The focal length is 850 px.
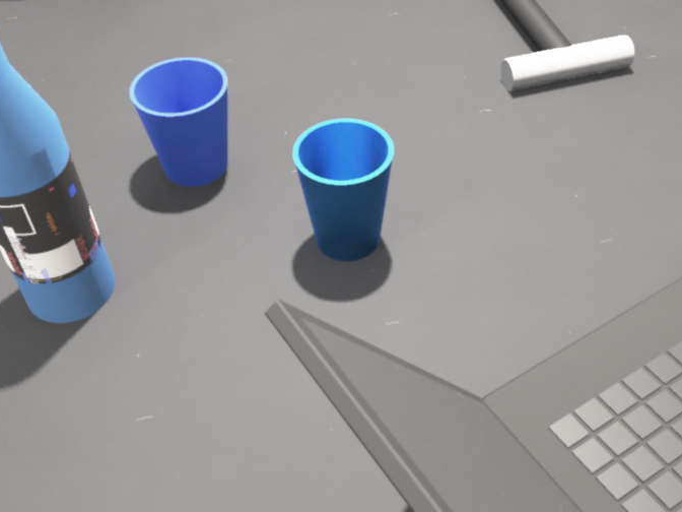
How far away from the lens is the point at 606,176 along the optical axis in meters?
0.643

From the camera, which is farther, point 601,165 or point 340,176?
point 601,165

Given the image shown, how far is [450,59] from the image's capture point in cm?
75.5

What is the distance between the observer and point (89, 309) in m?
0.569

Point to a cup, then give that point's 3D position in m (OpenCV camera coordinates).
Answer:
[345,203], at (0.003, -0.033, 0.544)

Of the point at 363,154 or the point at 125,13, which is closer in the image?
the point at 363,154

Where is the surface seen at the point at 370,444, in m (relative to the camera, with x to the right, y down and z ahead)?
(0.010, 0.065, 0.293)

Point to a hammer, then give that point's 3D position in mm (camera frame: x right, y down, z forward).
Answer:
(557, 51), at (182, -171, 711)

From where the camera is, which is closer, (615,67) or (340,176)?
(340,176)

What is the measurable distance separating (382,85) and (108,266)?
0.292 metres

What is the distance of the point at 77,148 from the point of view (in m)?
0.693

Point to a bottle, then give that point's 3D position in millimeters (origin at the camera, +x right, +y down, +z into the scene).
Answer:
[18, 168], at (-178, -49, 474)

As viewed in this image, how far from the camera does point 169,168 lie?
0.645 m

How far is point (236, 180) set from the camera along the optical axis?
65.8cm

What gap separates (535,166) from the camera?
0.654 m

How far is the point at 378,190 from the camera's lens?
0.548m

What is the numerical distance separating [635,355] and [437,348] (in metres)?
0.120

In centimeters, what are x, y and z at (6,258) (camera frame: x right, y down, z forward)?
(-20.9, 0.2, 53.5)

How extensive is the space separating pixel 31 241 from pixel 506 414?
0.982ft

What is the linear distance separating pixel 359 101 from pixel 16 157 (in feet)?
1.069
